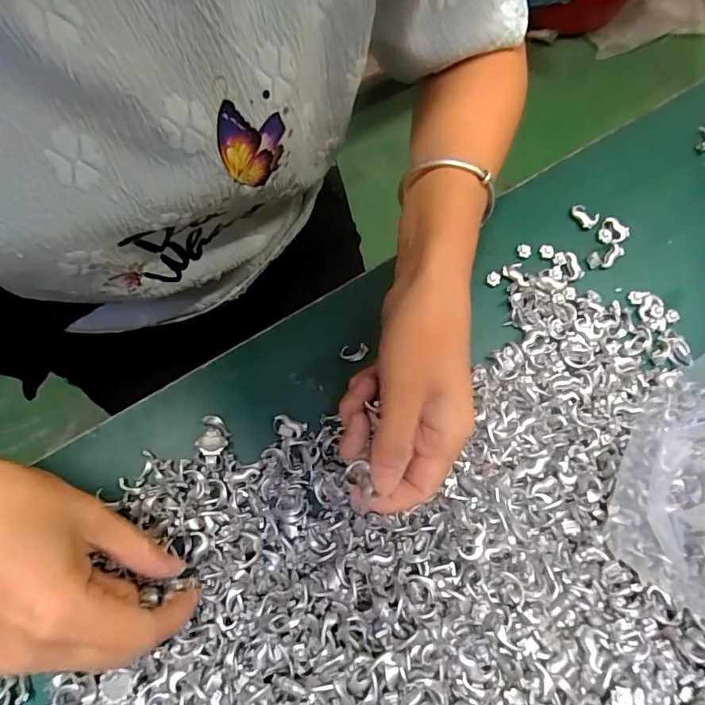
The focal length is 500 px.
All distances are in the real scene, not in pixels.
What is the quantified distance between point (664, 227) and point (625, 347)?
10.7 centimetres

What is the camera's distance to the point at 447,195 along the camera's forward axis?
274mm

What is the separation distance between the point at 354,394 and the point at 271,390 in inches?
3.04

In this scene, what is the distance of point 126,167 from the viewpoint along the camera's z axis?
22.3 cm

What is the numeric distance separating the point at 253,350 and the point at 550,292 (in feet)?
0.68

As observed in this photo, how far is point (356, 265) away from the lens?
538mm

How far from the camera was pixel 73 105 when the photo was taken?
0.20 metres

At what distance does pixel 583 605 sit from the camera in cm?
26.5

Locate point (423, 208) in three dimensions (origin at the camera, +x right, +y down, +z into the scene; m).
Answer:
(0.040, -0.081, 0.280)

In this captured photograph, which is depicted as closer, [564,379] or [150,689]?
[150,689]

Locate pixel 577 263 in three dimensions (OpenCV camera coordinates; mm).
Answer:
(159, -63, 353)

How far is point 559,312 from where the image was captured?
343 mm

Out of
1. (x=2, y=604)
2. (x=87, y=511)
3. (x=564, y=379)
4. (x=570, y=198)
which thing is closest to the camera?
(x=2, y=604)

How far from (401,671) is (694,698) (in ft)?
0.46

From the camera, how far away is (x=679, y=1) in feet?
4.54

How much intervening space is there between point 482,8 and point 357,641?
35.9 centimetres

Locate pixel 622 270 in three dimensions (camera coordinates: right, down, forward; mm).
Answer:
(193, -59, 356)

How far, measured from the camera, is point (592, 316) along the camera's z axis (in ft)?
1.13

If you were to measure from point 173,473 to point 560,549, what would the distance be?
231 mm

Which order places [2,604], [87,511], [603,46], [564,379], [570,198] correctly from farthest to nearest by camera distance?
[603,46] → [570,198] → [564,379] → [87,511] → [2,604]

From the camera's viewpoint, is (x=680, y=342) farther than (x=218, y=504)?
Yes

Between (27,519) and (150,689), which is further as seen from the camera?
(150,689)

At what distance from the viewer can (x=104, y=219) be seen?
23.1 centimetres
